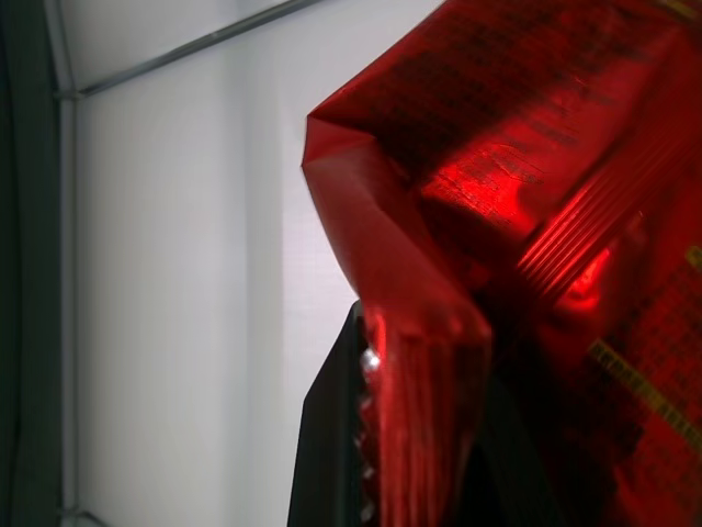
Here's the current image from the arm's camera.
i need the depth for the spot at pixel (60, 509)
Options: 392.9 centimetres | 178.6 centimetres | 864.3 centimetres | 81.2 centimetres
81.2 centimetres
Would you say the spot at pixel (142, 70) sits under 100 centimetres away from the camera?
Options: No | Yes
Yes
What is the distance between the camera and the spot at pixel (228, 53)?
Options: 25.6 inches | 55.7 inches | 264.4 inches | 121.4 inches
25.6 inches
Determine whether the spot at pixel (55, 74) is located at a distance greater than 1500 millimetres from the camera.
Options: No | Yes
No
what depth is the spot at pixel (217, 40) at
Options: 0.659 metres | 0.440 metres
0.659 metres
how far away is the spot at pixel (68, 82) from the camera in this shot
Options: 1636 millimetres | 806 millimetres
806 millimetres
